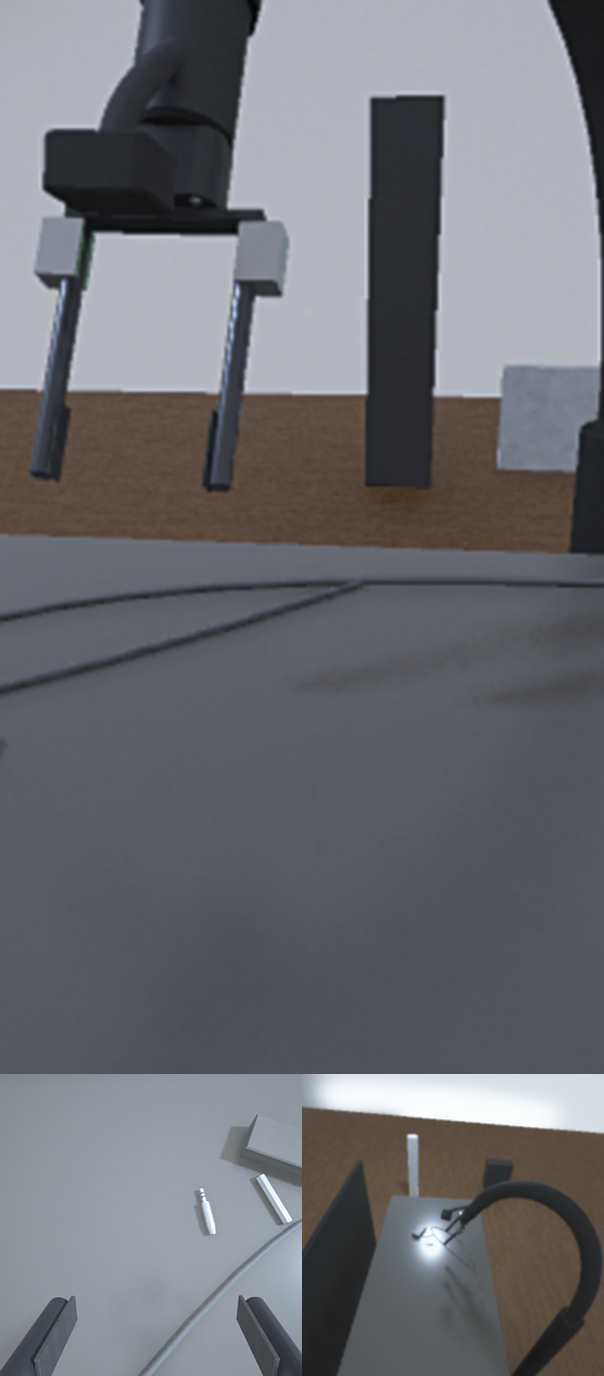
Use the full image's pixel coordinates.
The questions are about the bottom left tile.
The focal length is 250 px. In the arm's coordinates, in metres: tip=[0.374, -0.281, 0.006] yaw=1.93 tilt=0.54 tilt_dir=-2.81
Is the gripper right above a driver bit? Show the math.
Driver bit: pixel (274, 1199)
Going straight down, the gripper lands at: (154, 1299)
Gap right in the picture ~ 0.106 m
Gap up in the picture ~ 0.085 m
Picture right, in the arm's axes = (cos(yaw), sin(yaw)) = (cos(1.93), sin(1.93)) = (-0.352, 0.936)
Picture up, in the arm's axes = (-sin(yaw), cos(yaw)) = (-0.936, -0.352)
Move = gap right * picture right + gap up * picture up = 0.106 * (-0.352, 0.936) + 0.085 * (-0.936, -0.352) = (-0.117, 0.069) m
Goal = tip + move = (0.374, -0.281) + (-0.117, 0.069) = (0.257, -0.212) m
Length of the move = sqrt((-0.117)**2 + 0.069**2) = 0.136 m
Lined up (within 0.02 m)? 0.136 >= 0.02, so no
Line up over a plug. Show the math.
Plug: pixel (208, 1213)
Going straight down, the gripper lands at: (154, 1299)
Gap right in the picture ~ 0.046 m
Gap up in the picture ~ 0.071 m
Picture right, in the arm's axes = (cos(yaw), sin(yaw)) = (cos(1.93), sin(1.93)) = (-0.352, 0.936)
Picture up, in the arm's axes = (-sin(yaw), cos(yaw)) = (-0.936, -0.352)
Move = gap right * picture right + gap up * picture up = 0.046 * (-0.352, 0.936) + 0.071 * (-0.936, -0.352) = (-0.083, 0.018) m
Goal = tip + move = (0.374, -0.281) + (-0.083, 0.018) = (0.291, -0.263) m
Length of the move = sqrt((-0.083)**2 + 0.018**2) = 0.085 m
Lined up already (within 0.02 m)? 0.085 >= 0.02, so no
